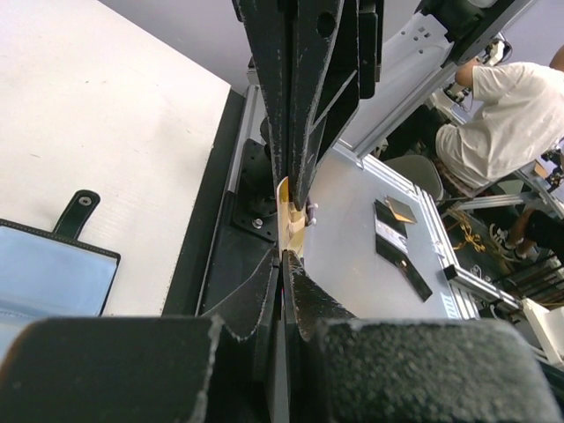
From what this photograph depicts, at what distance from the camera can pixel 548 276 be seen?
2925mm

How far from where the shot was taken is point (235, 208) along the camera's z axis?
1.516 ft

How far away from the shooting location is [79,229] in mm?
319

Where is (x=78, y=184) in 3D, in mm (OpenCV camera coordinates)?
(-211, -33, 352)

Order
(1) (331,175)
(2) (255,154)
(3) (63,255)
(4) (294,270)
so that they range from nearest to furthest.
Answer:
(4) (294,270) < (3) (63,255) < (2) (255,154) < (1) (331,175)

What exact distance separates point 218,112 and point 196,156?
0.456 ft

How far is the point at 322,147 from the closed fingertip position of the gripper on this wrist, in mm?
70

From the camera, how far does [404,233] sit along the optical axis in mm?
731

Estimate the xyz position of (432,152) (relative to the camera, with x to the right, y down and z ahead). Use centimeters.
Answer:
(86.2, -37.2, 199.9)

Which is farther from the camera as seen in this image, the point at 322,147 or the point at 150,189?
the point at 150,189

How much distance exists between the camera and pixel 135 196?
386 mm

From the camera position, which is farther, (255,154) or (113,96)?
(255,154)

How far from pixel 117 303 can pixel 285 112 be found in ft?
0.810

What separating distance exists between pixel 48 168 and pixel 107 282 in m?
0.139

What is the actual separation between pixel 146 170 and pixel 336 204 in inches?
13.46

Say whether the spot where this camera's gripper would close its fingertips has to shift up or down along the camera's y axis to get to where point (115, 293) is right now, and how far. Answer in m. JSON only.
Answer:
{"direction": "down", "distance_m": 0.052}

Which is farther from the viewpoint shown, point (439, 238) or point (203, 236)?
point (439, 238)

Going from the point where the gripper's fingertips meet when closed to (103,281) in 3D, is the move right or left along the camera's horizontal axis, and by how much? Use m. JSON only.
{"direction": "left", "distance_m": 0.157}

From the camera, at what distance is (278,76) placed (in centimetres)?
14.7

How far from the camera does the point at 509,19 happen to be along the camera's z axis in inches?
16.79

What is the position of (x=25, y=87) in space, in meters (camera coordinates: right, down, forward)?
(-0.291, -0.145, 0.384)

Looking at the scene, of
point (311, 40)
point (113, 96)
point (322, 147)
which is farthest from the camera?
point (113, 96)

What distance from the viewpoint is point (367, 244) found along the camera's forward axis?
0.620 meters

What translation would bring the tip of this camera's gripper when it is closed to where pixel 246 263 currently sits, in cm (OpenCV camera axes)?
(-4.4, 4.0, 27.3)

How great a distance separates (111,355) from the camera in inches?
1.22

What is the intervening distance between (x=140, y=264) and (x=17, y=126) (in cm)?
19.2

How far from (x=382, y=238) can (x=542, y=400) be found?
0.654 m
